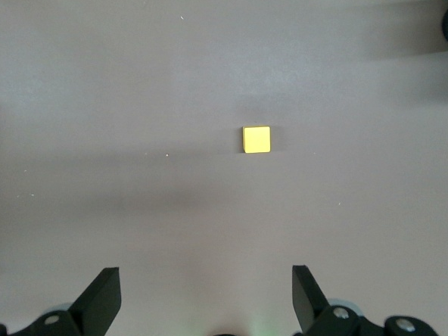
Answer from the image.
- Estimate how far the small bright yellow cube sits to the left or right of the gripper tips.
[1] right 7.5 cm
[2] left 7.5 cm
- 1
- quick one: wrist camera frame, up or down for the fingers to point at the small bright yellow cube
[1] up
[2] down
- 1
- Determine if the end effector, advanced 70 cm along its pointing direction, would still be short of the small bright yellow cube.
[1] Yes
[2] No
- 2
